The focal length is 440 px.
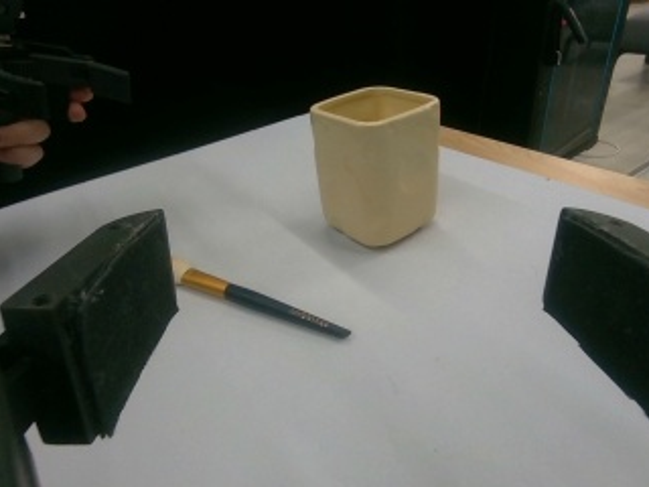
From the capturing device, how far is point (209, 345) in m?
0.297

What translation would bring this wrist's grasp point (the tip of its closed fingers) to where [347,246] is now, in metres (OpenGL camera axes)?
(0.010, 0.004, -0.269)

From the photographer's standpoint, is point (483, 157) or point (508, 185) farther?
point (483, 157)

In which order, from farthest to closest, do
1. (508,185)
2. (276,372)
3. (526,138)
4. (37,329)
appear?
1. (526,138)
2. (508,185)
3. (276,372)
4. (37,329)

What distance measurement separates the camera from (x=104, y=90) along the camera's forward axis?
35.6 cm

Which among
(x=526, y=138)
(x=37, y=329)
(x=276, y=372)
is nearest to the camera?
(x=37, y=329)

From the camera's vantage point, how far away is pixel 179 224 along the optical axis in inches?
17.68

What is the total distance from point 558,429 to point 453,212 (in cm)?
22.9

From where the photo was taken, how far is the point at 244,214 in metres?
0.451

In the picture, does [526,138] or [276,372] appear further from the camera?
[526,138]

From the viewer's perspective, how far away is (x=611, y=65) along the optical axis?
2.026 m

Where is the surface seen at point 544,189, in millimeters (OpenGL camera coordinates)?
(217, 53, -431)

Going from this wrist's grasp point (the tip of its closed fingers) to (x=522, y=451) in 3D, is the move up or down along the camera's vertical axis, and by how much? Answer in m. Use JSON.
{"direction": "down", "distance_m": 0.095}

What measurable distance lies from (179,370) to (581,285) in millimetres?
255

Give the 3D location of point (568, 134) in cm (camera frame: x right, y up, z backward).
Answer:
(105.9, 47.1, -189.4)

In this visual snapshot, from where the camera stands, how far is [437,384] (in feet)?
0.824

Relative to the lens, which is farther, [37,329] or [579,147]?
[579,147]

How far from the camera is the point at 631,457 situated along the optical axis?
203mm

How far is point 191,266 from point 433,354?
0.201 m

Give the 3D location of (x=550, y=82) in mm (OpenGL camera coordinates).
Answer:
(805, 575, -1555)

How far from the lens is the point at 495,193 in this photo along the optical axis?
433mm

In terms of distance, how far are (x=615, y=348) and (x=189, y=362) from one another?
0.850ft

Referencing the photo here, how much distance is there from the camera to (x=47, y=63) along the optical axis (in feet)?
1.137

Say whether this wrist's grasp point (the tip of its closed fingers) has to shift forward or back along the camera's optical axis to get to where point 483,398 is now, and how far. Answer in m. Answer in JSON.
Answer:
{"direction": "forward", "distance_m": 0.127}

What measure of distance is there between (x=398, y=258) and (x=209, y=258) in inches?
6.43

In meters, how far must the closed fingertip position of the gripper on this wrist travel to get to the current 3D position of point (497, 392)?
0.173

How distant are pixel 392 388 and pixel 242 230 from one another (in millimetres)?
231
